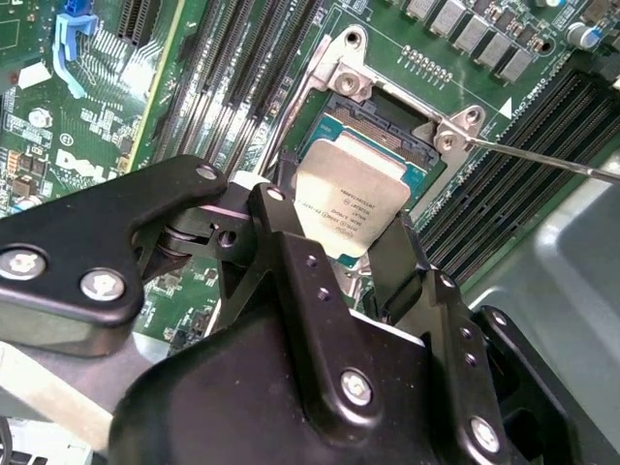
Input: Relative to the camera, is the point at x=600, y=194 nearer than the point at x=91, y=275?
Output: No
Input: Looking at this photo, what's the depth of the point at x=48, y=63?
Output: From the lens, the point at x=48, y=63 is about 13.9 cm away.
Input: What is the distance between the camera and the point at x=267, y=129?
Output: The point at x=267, y=129 sits 15.1 cm from the camera.
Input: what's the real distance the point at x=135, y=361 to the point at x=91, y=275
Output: Taking depth into account, the point at x=135, y=361 and the point at x=91, y=275 are 1.6 cm apart.
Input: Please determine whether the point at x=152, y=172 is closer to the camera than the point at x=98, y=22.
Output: Yes
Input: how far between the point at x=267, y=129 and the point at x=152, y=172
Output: The point at x=267, y=129 and the point at x=152, y=172 are 6.7 cm apart.
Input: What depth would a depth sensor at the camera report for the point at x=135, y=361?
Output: The point at x=135, y=361 sits 6.3 cm from the camera.
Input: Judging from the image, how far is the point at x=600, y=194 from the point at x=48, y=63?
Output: The point at x=600, y=194 and the point at x=48, y=63 are 22.7 cm apart.
